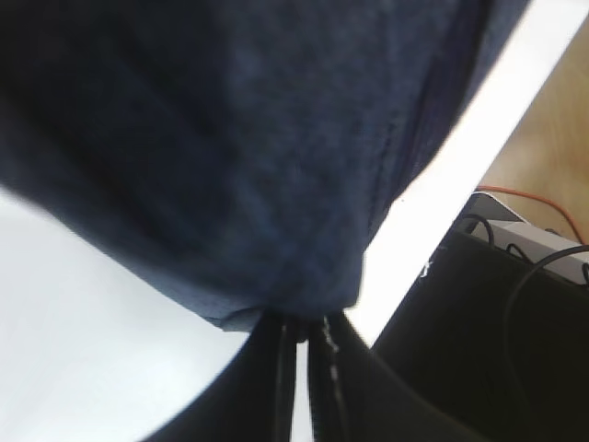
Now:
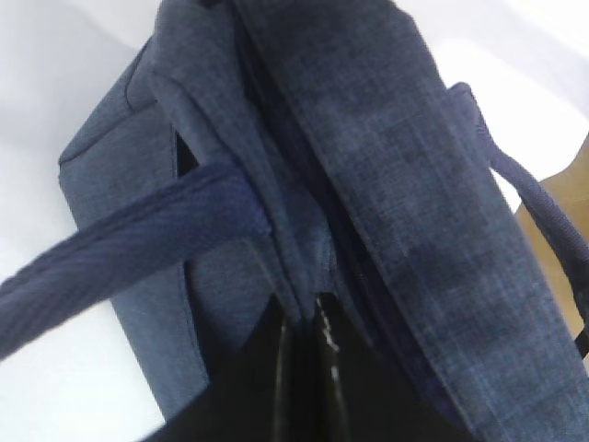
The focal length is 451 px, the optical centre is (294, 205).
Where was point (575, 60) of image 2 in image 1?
out of view
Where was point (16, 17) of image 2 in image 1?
out of view
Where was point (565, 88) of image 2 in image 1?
out of view
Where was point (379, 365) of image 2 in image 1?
on the gripper
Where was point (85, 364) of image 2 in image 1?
out of view
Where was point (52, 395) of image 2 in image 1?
out of view
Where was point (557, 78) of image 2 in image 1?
out of view
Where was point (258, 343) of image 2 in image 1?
on the gripper
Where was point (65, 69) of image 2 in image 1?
out of view
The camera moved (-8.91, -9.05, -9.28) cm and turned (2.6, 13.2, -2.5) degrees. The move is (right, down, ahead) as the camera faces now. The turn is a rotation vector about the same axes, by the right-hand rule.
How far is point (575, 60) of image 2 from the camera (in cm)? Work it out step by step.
Same point in image 1: out of view, so can't triangulate
Depth by eye: about 41.1 cm
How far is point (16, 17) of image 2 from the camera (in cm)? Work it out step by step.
Same point in image 1: out of view, so can't triangulate
Depth by eye: about 26.5 cm
